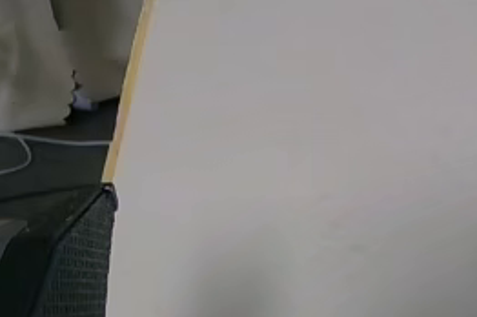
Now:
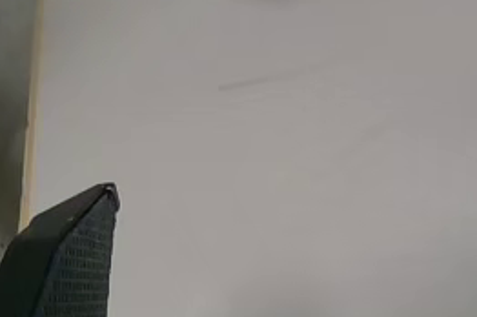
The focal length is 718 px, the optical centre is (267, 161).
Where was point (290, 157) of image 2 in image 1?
[443, 51]
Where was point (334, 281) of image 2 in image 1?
[471, 196]
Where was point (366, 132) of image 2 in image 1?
out of view
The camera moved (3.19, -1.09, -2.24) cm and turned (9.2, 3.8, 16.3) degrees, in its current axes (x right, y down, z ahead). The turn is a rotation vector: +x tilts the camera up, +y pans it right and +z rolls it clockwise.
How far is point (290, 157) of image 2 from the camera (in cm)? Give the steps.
Same point in image 1: (443, 51)
Lens distortion: small
With the camera's turn undone = (443, 51) rotated by (-9.2, -3.8, -16.3) degrees = (371, 129)
Parallax in x = 371 - 290 = 81 px
Pixels from centre = 371 - 267 = 104 px
Depth = (focal length * move right - pixels from centre * move ahead) / parallax = (718 * 3.19 - 104 * (-2.24)) / 81 = (2290.42 - (-232.96)) / 81 = 2523.38 / 81 = 31.2 cm
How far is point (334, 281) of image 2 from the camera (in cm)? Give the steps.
Same point in image 1: (471, 196)
Lens distortion: small
With the camera's turn undone = (471, 196) rotated by (-9.2, -3.8, -16.3) degrees = (441, 258)
Parallax in x = 441 - 334 = 107 px
Pixels from centre = 441 - 267 = 174 px
Depth = (focal length * move right - pixels from centre * move ahead) / parallax = (718 * 3.19 - 174 * (-2.24)) / 107 = (2290.42 - (-389.76)) / 107 = 2680.18 / 107 = 25.0 cm
